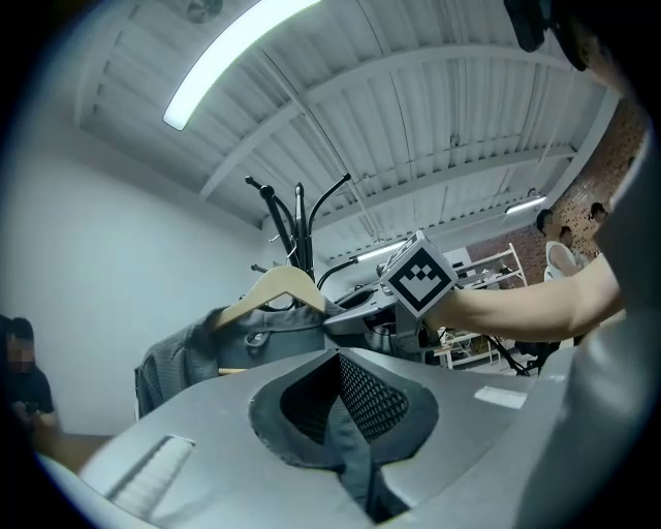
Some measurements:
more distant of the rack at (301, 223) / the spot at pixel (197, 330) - the rack at (301, 223)
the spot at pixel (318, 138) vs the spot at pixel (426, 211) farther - the spot at pixel (426, 211)
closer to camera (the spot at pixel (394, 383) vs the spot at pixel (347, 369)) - the spot at pixel (394, 383)
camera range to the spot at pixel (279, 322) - 0.219 metres
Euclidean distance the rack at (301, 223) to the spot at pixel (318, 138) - 1.338 metres
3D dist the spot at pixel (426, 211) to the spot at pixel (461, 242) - 1.347 metres
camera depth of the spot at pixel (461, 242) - 2.822 metres
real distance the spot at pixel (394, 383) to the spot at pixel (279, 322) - 0.194 metres
